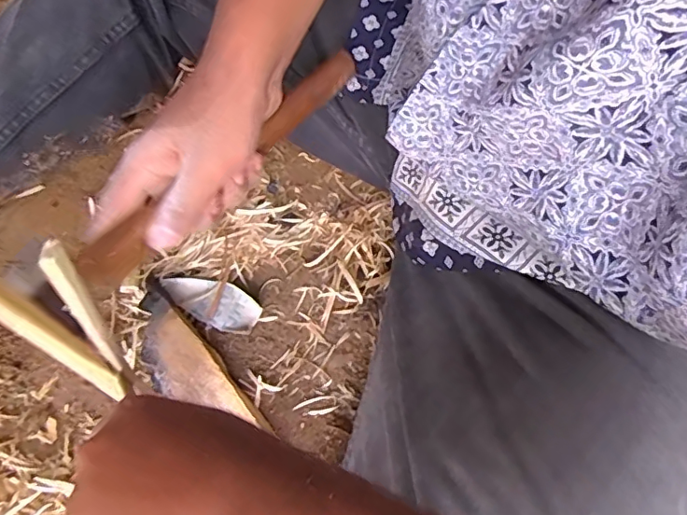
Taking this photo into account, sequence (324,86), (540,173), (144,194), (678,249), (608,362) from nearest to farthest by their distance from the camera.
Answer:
1. (678,249)
2. (540,173)
3. (608,362)
4. (144,194)
5. (324,86)

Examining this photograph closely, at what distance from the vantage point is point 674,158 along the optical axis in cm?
18.6

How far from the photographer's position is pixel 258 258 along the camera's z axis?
52.2 centimetres

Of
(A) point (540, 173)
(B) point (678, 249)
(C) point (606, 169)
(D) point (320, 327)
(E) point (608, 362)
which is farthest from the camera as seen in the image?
(D) point (320, 327)

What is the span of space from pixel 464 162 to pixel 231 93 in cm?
14.0

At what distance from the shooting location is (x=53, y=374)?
0.484 meters

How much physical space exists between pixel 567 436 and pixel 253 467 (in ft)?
0.580

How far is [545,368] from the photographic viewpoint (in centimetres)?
30.7

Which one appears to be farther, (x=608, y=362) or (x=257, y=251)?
(x=257, y=251)

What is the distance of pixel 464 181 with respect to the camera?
0.946 ft

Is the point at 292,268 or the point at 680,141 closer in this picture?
the point at 680,141

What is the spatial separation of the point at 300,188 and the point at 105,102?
0.652ft

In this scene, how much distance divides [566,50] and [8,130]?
449 millimetres

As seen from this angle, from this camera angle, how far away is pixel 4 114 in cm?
44.3

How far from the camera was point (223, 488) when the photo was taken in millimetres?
203

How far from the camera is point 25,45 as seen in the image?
0.443 metres

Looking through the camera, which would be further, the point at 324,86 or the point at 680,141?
the point at 324,86

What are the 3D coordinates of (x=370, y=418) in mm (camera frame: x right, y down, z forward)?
(19, 117, 385)

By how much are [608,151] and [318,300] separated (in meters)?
0.337

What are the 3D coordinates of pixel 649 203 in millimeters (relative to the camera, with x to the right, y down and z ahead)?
(118, -21, 204)

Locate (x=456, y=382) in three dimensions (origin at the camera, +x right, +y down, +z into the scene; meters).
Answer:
(0.071, 0.078, 0.330)

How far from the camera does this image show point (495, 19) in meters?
0.231

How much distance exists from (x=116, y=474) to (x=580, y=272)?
0.729ft
